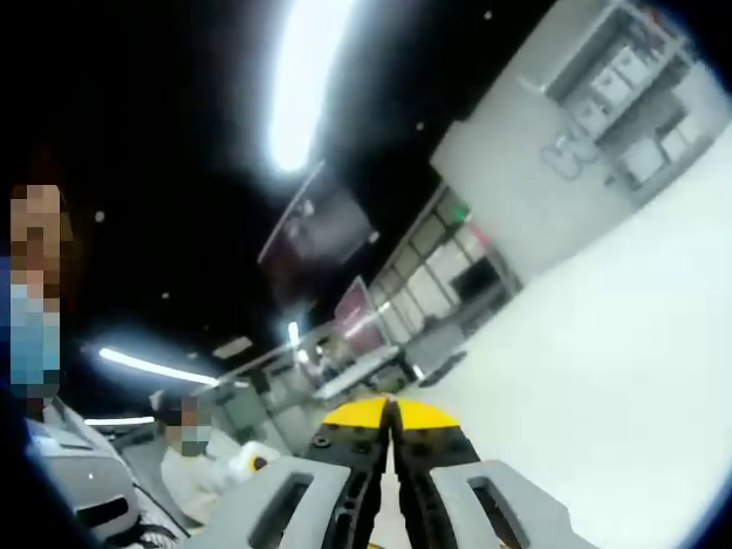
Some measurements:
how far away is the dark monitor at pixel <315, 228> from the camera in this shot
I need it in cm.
Depth: 83.2 cm.

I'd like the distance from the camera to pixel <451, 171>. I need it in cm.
Somewhere near 278.7 cm.

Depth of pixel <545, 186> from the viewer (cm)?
The depth is 198.7 cm.

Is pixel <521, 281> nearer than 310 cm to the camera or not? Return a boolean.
True

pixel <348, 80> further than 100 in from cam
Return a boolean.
False

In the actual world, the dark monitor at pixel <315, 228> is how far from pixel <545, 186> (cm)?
They're about 245.7 cm apart.

